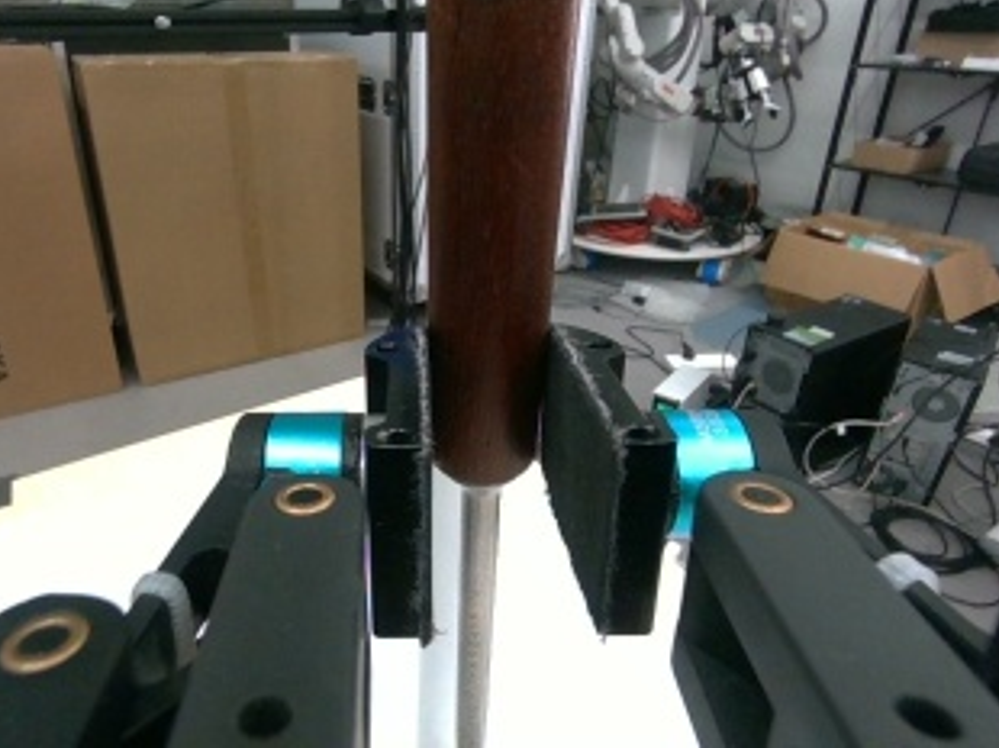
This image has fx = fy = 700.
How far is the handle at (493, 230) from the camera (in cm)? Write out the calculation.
Actual size ~ 1.6 cm
Edges: (430, 230), (555, 230)
Size in the image = 555 - 430 = 125 px
Distance from the camera = focal length * actual size / size in the image = 700 * 1.6 / 125 = 9.0 cm
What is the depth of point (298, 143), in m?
2.055
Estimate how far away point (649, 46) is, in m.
2.620
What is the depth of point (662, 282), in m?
2.769
